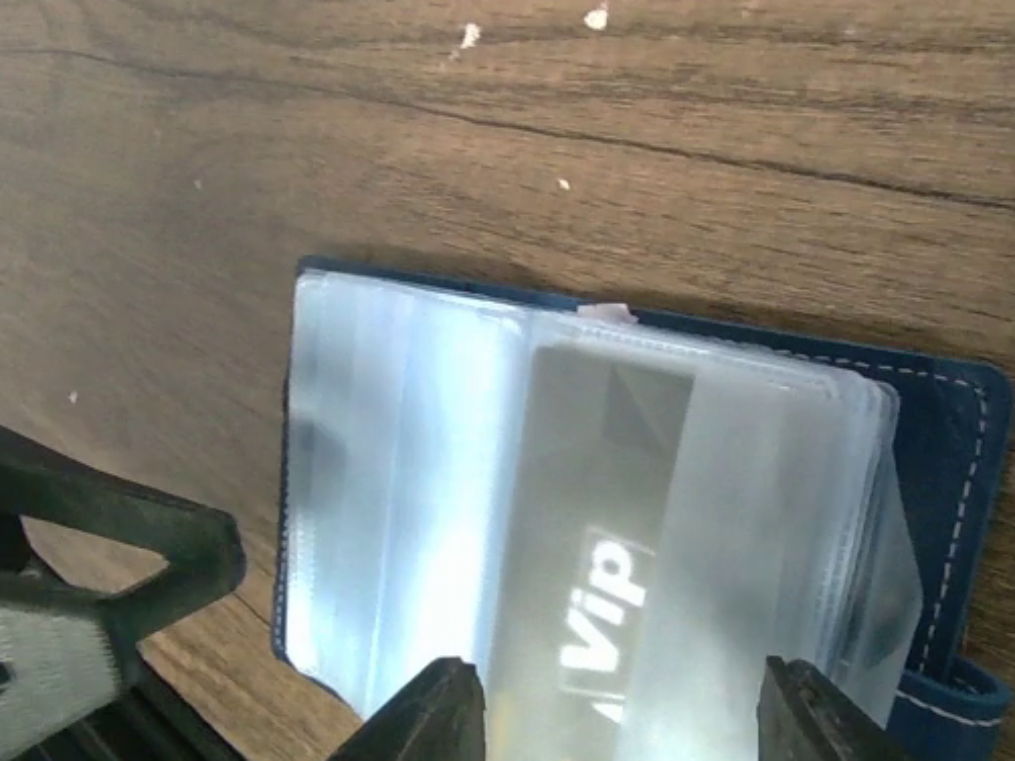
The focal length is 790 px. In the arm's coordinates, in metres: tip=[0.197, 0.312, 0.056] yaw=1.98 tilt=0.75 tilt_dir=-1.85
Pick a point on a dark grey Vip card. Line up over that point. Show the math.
Dark grey Vip card: at (605, 417)
Where the gripper would land: (731, 654)
Gap right in the image ≈ -0.023 m
Gap up in the image ≈ 0.035 m
Image right, in the arm's axes = (cos(yaw), sin(yaw)) = (cos(1.98), sin(1.98)) = (-0.398, 0.917)
Image up, in the arm's axes = (-sin(yaw), cos(yaw)) = (-0.917, -0.398)
Move = gap right × image right + gap up × image up = -0.023 × (-0.398, 0.917) + 0.035 × (-0.917, -0.398) = (-0.023, -0.035) m
Target = tip + move = (0.197, 0.312) + (-0.023, -0.035) = (0.174, 0.277) m
Distance to move = √((-0.023)² + (-0.035)²) = 0.042 m
Lined up to begin with (within 0.02 m)? 0.042 ≥ 0.02, so no
